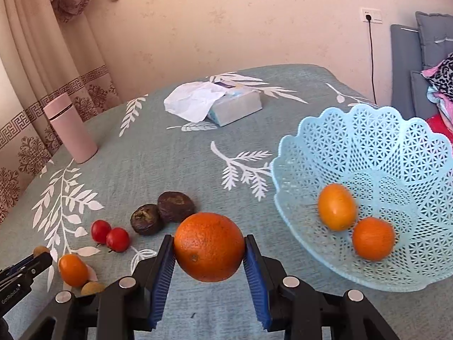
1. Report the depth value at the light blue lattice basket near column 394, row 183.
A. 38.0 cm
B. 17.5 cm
B.
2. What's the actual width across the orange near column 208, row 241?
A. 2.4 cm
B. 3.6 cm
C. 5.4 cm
B.
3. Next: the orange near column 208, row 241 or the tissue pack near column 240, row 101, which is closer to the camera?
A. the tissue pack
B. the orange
B.
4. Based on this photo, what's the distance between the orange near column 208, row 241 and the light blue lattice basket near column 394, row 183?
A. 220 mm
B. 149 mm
A.
